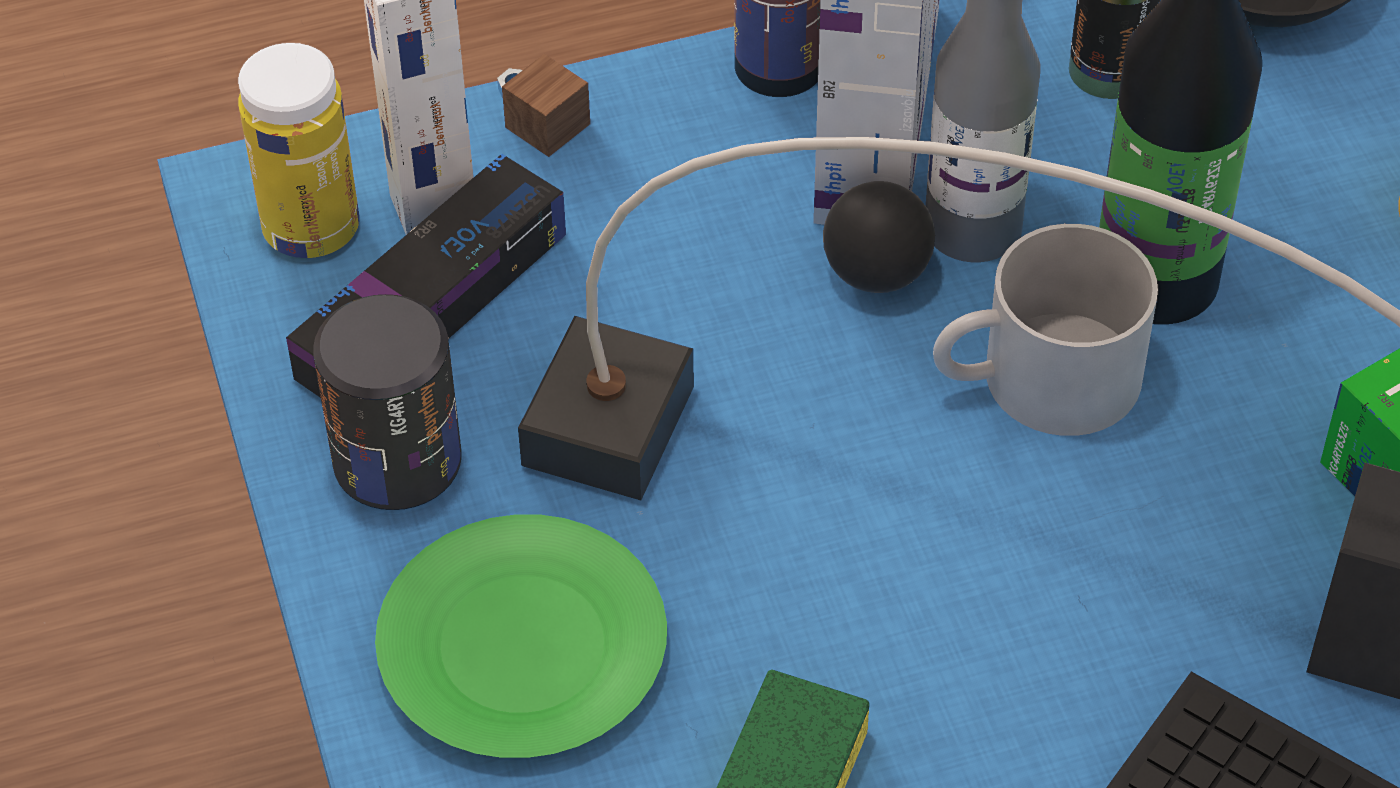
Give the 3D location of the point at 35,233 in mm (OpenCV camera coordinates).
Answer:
(-642, -155, 2884)

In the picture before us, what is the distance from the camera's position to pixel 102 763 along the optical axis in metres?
2.515

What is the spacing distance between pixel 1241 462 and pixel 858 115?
0.299 metres

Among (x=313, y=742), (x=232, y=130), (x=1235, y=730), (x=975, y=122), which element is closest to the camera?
(x=1235, y=730)

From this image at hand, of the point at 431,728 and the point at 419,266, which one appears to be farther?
the point at 419,266

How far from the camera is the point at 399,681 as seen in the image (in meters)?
1.610

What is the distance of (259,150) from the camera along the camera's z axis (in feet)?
5.714

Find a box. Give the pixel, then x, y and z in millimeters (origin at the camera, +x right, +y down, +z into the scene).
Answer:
(454,254), at (-145, -82, 1763)

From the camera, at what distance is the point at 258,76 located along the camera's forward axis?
1726 mm

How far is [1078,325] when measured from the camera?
69.79 inches

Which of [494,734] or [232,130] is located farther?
[232,130]

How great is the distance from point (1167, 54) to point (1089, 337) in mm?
209

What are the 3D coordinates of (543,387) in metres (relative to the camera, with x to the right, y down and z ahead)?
(-0.089, -0.004, 1.701)

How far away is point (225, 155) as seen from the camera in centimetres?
186.9

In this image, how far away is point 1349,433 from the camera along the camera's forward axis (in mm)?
1671

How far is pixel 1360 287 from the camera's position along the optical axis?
142.4cm

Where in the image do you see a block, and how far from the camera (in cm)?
[546, 105], 184.1 cm

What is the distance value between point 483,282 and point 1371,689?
0.564m

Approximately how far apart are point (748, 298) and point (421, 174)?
20.9cm
